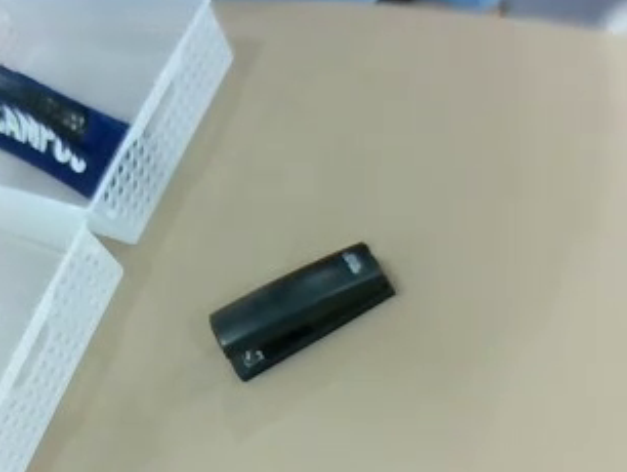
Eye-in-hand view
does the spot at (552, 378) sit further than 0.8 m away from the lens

No.

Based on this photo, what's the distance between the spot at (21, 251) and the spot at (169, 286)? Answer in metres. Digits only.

0.164

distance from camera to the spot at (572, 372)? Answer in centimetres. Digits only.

42.8

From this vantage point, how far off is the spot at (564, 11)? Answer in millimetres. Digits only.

1686

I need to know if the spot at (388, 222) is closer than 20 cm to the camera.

No.

